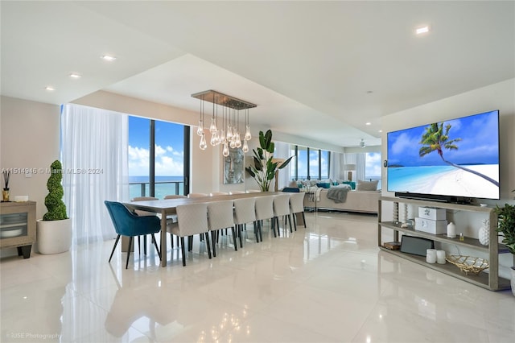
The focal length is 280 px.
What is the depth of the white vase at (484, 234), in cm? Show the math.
Opposite edges: (485, 219), (485, 246)
True size ~ 28.4 cm
Size in pixels = 246 - 219 = 27 px
Depth = focal length * true size / size in pixels = 280 * 28.4 / 27 = 294.5 cm
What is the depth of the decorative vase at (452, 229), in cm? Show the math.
Opposite edges: (450, 222), (452, 238)
True size ~ 19.8 cm
Size in pixels = sqrt((452 - 450)**2 + (238 - 222)**2) = 16 px
Depth = focal length * true size / size in pixels = 280 * 19.8 / 16 = 346.5 cm
